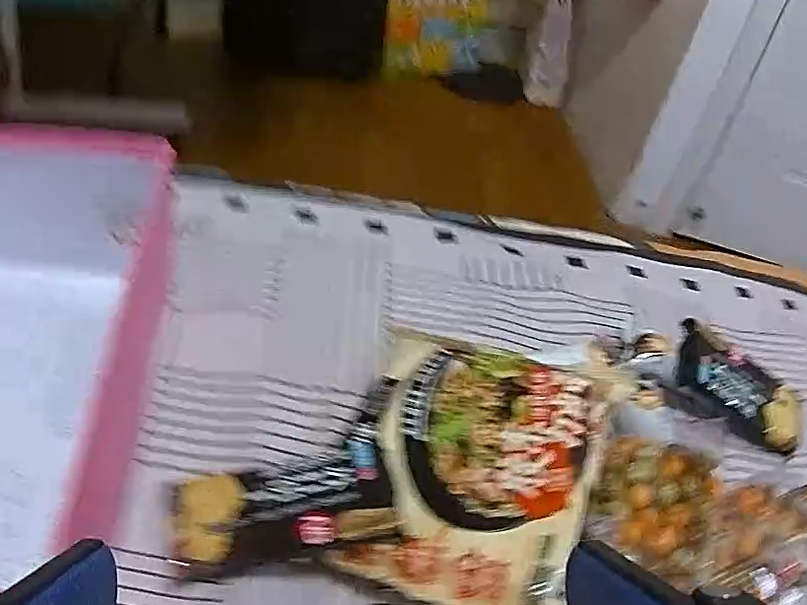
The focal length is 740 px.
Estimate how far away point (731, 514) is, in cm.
40.1
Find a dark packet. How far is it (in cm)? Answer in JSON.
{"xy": [761, 410], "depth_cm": 45.9}
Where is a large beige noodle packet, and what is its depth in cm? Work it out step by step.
Location: (487, 440)
Edges: (379, 435), (588, 497)
Apparent span = √((588 - 379)² + (497 - 435)²) = 218 px
Physical span ≈ 11.5 cm
Distance from the camera = focal length · physical span / apparent span = 740 · 11.5 / 218 = 39.0 cm
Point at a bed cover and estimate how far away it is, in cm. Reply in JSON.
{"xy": [290, 285], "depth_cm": 51.1}
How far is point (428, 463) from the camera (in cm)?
38.1
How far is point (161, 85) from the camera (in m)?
1.503
